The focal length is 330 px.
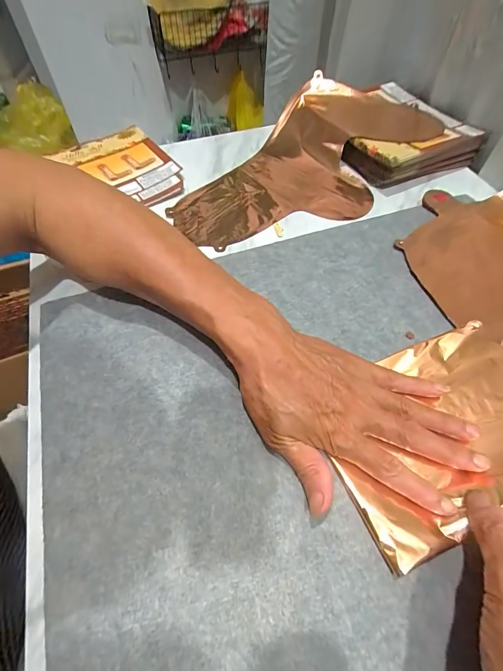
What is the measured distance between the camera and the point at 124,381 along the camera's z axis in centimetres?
28.5

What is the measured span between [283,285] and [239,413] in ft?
0.474

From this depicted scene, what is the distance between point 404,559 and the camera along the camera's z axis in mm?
207

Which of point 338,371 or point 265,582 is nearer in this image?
point 265,582

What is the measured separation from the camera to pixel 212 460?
250mm

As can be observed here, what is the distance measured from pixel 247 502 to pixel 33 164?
0.315 m

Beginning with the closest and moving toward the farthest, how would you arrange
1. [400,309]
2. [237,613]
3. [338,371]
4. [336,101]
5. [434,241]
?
[237,613], [338,371], [400,309], [434,241], [336,101]

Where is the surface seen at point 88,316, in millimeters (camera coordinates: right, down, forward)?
(-160, -18, 325)

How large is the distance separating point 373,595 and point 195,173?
1.668 ft

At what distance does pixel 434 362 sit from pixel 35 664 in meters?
0.347

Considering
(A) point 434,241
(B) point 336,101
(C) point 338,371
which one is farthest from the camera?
(B) point 336,101

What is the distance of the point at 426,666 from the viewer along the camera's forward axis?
0.186 m

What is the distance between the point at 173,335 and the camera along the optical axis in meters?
0.313

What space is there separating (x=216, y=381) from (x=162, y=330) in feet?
0.253

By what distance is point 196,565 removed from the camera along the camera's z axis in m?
0.214

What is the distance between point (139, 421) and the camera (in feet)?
0.873

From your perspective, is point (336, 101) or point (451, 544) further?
point (336, 101)

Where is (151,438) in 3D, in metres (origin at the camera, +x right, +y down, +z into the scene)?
(-0.078, 0.081, 0.259)

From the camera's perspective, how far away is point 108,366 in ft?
0.965

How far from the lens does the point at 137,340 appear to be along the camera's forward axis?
30.9 cm

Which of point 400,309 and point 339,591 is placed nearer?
point 339,591

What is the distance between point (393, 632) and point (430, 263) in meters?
0.360

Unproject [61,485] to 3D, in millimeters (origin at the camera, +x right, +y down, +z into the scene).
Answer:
(-137, 108, 239)
